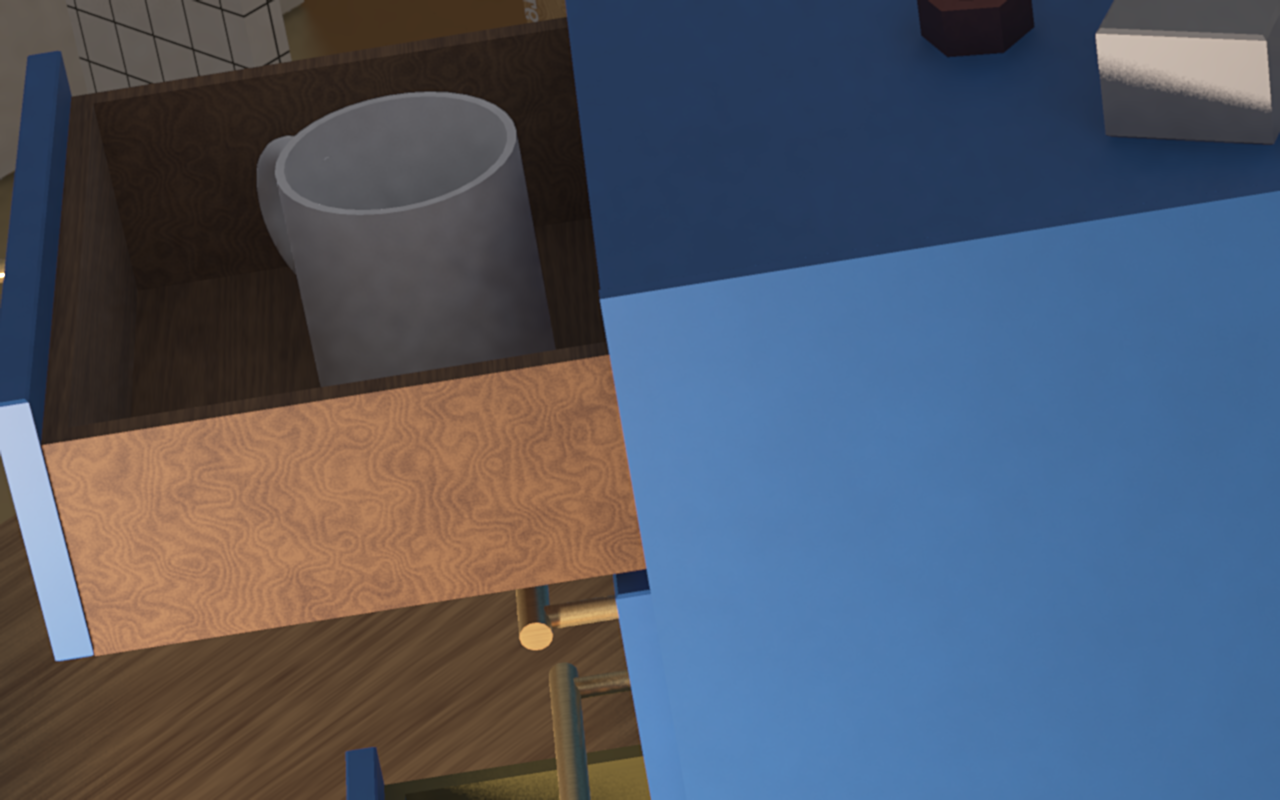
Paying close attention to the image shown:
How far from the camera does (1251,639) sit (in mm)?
1397

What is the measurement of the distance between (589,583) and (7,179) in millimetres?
2297

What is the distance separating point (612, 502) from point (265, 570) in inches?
4.35

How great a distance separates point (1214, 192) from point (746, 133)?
0.16 meters

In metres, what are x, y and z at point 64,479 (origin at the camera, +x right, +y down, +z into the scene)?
(-0.176, 0.024, 1.347)

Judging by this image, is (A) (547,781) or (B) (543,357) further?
(A) (547,781)

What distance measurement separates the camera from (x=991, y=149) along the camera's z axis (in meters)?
1.36

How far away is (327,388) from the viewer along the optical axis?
4.409 feet

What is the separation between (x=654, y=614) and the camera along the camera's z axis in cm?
138.6

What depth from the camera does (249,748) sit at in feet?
6.75

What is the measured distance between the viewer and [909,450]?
135.0 centimetres

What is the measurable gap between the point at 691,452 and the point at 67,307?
21.4 cm

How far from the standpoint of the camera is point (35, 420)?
133.7cm

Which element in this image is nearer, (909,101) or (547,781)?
(909,101)

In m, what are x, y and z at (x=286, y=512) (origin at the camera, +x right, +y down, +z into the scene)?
(-0.109, 0.035, 1.359)

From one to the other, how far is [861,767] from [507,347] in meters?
0.18

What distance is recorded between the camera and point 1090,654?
54.94 inches

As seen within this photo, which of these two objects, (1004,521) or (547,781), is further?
(547,781)

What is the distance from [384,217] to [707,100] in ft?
0.36

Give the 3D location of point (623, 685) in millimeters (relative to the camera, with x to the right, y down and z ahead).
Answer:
(-6, 104, 1602)

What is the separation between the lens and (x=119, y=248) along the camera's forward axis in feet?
5.04
